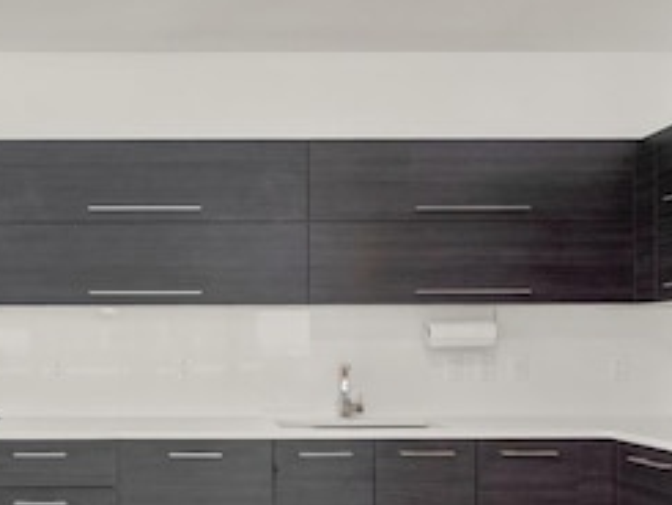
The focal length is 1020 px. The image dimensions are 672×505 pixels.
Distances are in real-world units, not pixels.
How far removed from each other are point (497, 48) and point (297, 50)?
92cm

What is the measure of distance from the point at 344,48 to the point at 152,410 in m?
1.90

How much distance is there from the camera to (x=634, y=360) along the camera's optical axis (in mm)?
5001

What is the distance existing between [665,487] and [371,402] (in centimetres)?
140

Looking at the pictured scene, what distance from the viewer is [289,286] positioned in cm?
445

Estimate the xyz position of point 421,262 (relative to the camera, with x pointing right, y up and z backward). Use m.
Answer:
(0.35, -0.05, -4.55)

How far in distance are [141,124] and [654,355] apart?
2615 mm

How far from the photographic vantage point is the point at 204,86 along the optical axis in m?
4.81

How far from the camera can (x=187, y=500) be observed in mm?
4010

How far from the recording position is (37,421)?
4383 mm

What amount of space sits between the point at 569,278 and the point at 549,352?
19.0 inches

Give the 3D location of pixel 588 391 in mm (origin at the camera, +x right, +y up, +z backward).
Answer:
(1163, -662, -4969)

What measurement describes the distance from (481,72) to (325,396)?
1.68 metres

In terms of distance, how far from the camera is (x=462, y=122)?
196 inches

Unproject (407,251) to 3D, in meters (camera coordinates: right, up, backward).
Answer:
(0.30, 0.00, -4.54)

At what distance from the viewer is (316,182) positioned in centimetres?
448

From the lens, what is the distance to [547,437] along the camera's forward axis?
4242 millimetres

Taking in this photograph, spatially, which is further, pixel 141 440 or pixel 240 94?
pixel 240 94

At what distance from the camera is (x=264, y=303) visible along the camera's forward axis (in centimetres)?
442

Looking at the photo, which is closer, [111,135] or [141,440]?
[141,440]
